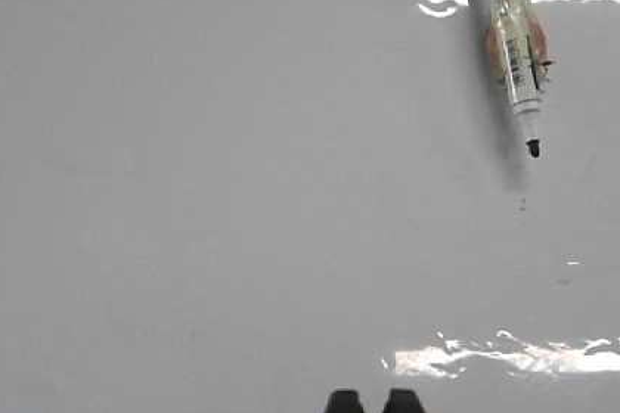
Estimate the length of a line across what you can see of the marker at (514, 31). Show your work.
True span: about 2.7 cm
Edge pixels: (487, 41), (539, 23)
Apparent span = sqrt((539 - 487)^2 + (41 - 23)^2) = 55 px
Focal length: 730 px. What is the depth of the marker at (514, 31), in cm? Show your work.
Depth = focal length * true span / apparent span = 730 * 2.7 / 55 = 35.8 cm
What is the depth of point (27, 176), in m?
0.342
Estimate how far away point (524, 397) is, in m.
0.328
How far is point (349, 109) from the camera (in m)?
0.358
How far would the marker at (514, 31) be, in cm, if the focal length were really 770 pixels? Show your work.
Depth = focal length * true span / apparent span = 770 * 2.7 / 55 = 37.8 cm
